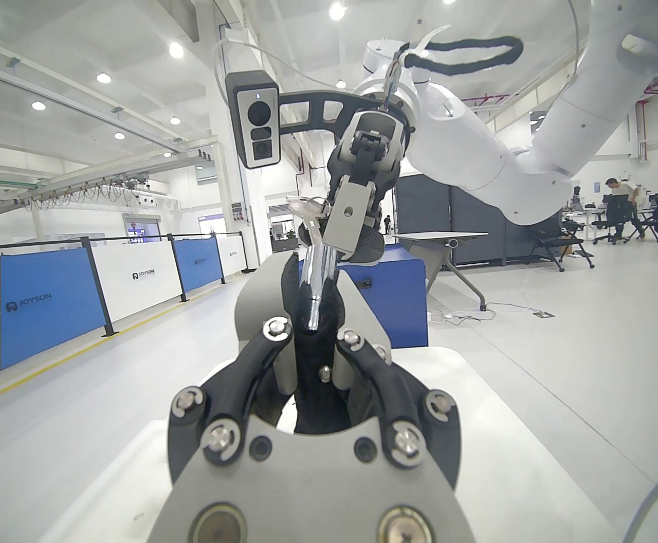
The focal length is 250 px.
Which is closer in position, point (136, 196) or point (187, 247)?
point (187, 247)

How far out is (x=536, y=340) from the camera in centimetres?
165.8

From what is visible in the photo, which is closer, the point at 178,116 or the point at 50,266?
the point at 50,266

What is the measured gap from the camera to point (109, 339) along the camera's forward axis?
2.81 meters

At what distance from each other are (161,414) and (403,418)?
178.4cm

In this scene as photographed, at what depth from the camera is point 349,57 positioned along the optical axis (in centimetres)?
450.3

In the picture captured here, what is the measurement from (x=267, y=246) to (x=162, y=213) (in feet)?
9.34

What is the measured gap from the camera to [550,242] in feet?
11.36

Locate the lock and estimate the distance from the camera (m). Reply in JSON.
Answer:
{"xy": [318, 278], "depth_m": 0.123}

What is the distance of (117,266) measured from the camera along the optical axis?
10.288ft

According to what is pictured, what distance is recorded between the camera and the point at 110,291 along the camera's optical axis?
9.889 ft

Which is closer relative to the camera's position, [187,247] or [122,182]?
[187,247]

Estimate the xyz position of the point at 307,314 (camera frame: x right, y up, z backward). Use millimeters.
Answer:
(-3, -18, -113)

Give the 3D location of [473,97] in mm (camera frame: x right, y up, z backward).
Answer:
(3896, 4388, -5731)

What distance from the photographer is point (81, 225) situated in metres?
4.74

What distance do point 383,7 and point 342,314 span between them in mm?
5533

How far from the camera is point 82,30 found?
294.5 centimetres

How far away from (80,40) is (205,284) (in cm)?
443.8
